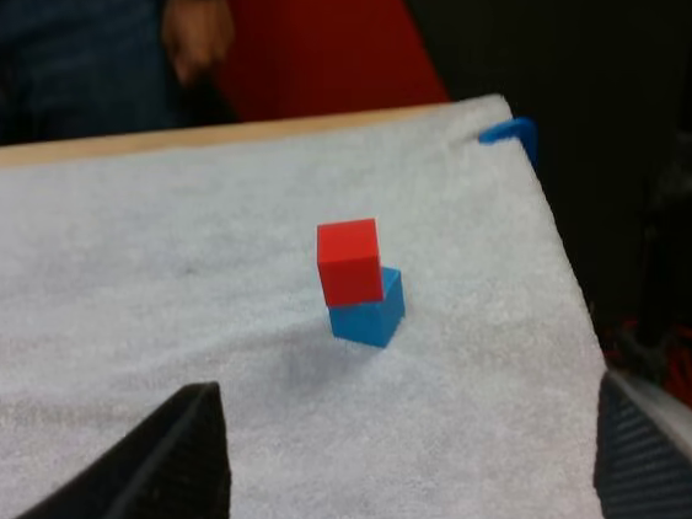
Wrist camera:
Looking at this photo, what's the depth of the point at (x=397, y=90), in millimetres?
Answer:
I'd estimate 929 mm.
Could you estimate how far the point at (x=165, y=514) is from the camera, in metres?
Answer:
0.090 m from the camera.
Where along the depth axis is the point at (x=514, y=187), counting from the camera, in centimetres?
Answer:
It's about 63.3 cm away.
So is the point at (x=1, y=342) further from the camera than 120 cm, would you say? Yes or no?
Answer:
no
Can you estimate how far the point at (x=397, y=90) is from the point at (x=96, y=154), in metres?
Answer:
The distance is about 0.372 m.
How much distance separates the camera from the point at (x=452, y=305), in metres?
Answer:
It's 0.529 m away.
